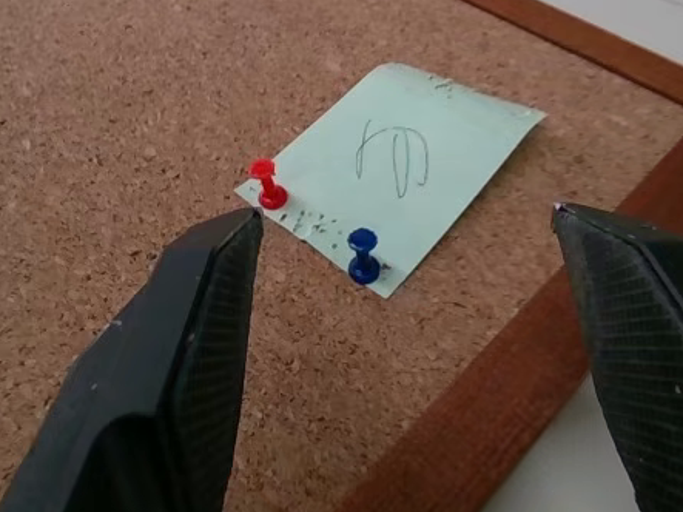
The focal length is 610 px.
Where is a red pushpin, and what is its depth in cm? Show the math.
Location: (267, 184)
Endpoints: (260, 158), (277, 208)
Size in pixels = √((277 − 260)² + (208 − 158)²) = 53 px
Real size ≈ 1.3 cm
Distance from the camera = focal length × real size ÷ size in pixels = 610 × 1.3 ÷ 53 = 15.0 cm
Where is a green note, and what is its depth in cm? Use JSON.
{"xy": [395, 171], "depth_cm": 16.1}
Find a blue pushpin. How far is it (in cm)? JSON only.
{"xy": [364, 258], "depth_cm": 13.9}
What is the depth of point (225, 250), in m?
0.08
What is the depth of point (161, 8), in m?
0.22
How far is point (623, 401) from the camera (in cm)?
8.0
